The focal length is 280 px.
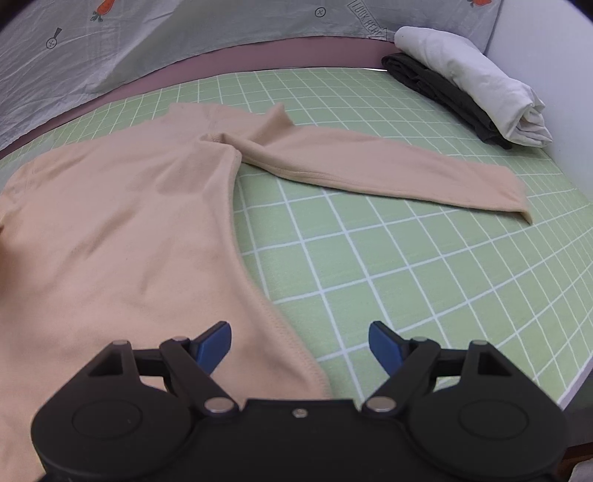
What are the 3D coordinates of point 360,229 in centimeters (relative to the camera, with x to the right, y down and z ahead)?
(5.0, -2.3, 23.8)

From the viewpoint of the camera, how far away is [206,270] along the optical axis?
0.201 metres

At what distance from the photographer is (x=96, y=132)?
339mm

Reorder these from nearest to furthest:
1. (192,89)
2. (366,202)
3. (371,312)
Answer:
(371,312), (366,202), (192,89)

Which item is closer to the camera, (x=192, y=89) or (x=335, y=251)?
(x=335, y=251)

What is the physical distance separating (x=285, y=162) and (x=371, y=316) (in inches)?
6.40

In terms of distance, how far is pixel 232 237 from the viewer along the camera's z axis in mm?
200

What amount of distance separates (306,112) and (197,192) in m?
0.219

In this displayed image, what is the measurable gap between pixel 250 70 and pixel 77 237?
0.478 metres

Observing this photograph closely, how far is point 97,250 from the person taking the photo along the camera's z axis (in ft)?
0.659

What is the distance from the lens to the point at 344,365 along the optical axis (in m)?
0.170

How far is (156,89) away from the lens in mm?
430

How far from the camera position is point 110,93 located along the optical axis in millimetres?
396

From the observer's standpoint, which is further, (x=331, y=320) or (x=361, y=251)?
(x=361, y=251)

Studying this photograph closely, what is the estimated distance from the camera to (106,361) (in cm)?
6.8

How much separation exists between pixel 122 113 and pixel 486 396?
22.88 inches

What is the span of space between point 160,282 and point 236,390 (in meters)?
0.100

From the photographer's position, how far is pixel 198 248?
0.689 feet

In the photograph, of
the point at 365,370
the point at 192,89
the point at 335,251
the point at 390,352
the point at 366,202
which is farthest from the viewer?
the point at 192,89

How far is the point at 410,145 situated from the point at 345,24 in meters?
0.409

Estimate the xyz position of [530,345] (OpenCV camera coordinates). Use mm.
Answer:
(207, 80, 177)

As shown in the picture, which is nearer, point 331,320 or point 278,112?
point 331,320

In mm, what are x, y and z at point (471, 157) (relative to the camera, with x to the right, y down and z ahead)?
(254, -149, 340)
